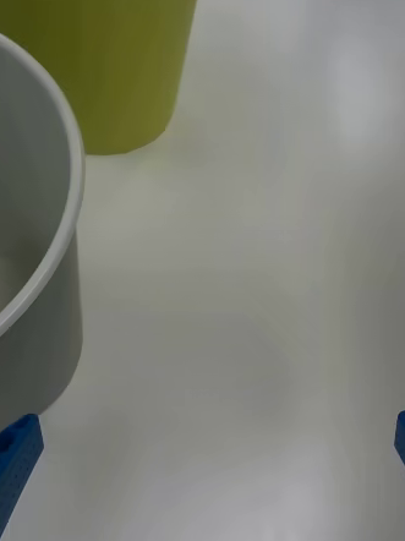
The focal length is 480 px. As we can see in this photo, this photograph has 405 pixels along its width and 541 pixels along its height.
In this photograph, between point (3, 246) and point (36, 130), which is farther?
point (3, 246)

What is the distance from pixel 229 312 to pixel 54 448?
18.5 cm

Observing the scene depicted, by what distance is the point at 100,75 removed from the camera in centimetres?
40.0

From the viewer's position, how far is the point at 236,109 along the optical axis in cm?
55.3

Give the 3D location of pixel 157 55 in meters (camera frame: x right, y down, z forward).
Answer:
(-0.037, -0.178, 0.407)

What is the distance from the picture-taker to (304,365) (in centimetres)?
42.6

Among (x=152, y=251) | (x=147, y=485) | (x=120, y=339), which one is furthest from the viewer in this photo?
(x=152, y=251)

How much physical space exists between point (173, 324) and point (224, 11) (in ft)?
1.419

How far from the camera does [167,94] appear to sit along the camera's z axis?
472 millimetres

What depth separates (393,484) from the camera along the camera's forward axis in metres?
0.389

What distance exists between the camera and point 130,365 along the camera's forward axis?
0.410 meters

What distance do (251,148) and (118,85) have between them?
17.1cm

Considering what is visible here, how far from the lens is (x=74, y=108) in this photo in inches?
17.25

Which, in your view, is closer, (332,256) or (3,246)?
(3,246)

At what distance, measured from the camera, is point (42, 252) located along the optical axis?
0.403 metres

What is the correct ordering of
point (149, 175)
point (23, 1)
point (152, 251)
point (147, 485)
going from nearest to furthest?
point (23, 1) < point (147, 485) < point (152, 251) < point (149, 175)

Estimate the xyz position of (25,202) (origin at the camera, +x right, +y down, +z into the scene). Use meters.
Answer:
(-0.127, -0.048, 0.352)

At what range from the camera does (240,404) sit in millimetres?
405

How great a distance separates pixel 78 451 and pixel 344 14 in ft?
2.087

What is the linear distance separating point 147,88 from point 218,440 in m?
0.312

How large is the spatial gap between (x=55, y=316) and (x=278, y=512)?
24.9 cm

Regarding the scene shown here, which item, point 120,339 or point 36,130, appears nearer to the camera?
point 36,130

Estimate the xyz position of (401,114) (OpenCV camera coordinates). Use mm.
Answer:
(244, -191, 585)
